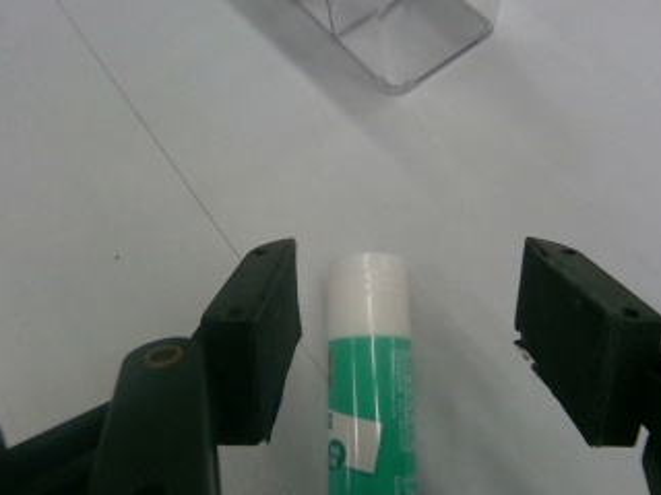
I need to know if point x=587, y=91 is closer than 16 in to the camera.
Yes
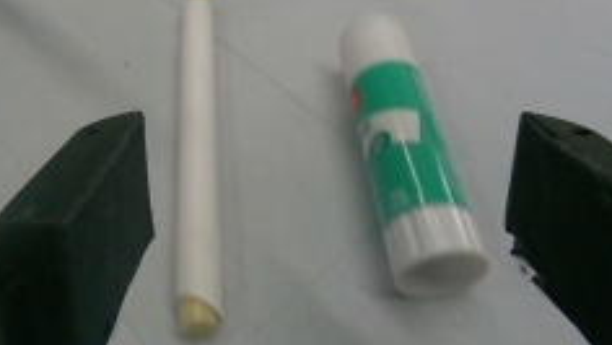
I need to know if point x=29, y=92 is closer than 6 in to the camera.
No
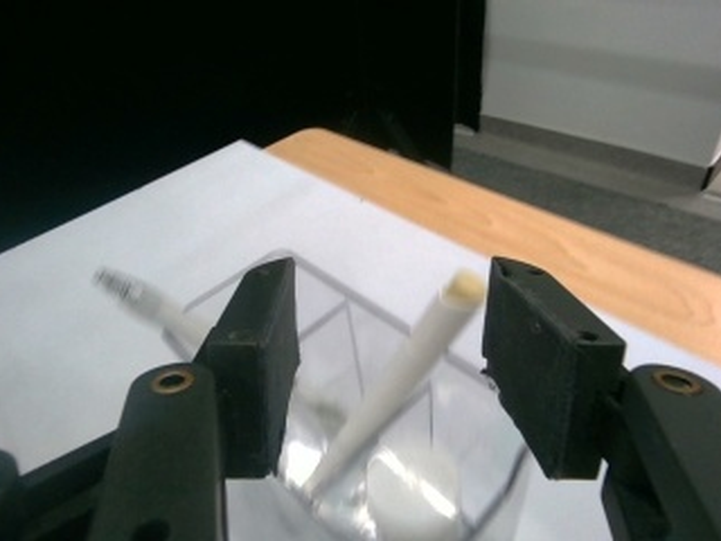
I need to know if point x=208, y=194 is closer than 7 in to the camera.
No
